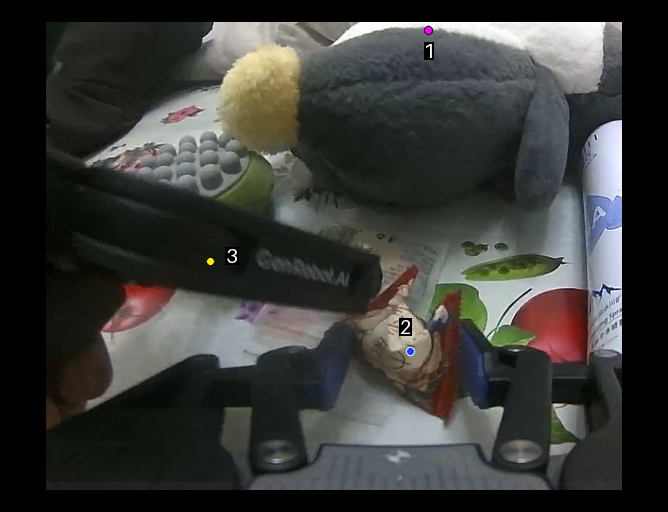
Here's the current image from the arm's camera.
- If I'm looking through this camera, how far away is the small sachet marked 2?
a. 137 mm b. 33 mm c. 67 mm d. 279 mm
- a. 137 mm
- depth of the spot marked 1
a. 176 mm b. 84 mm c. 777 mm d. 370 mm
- a. 176 mm
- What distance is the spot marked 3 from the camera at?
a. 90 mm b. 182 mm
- a. 90 mm
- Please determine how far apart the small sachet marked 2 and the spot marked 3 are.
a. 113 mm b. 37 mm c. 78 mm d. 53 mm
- c. 78 mm
